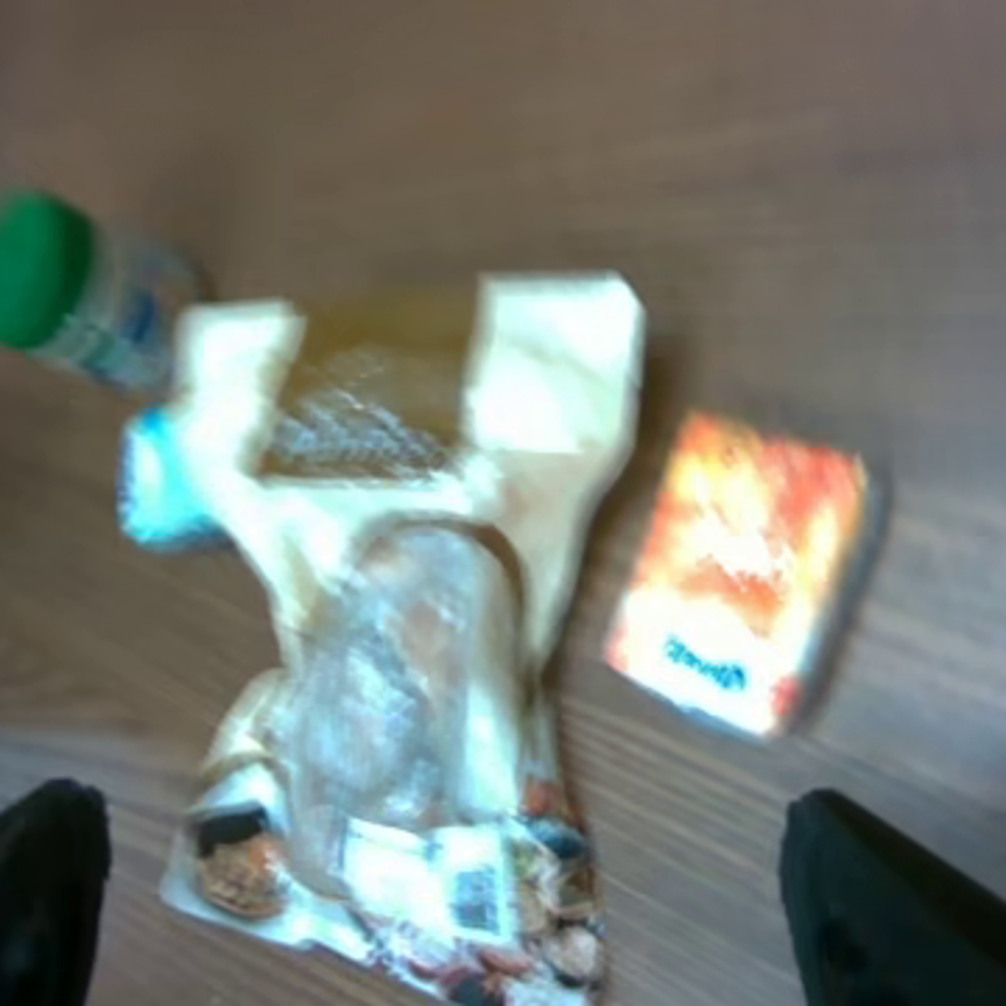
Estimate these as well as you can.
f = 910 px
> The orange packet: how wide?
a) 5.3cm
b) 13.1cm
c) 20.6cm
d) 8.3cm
a)
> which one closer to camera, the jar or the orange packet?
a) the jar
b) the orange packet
b)
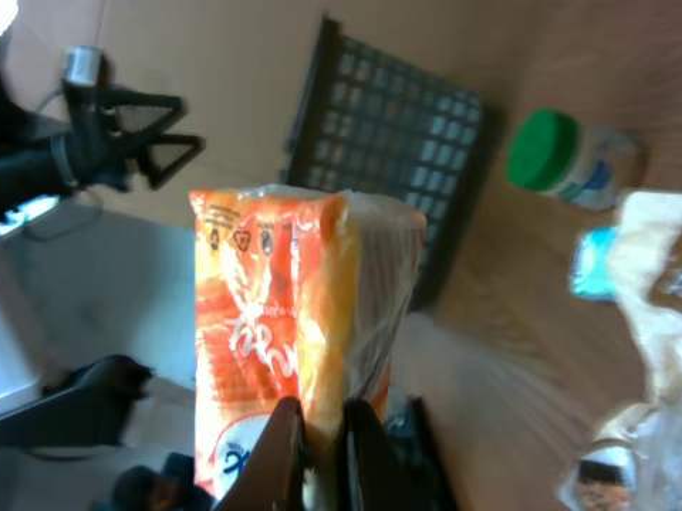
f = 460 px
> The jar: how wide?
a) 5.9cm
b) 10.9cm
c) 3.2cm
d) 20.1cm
a)
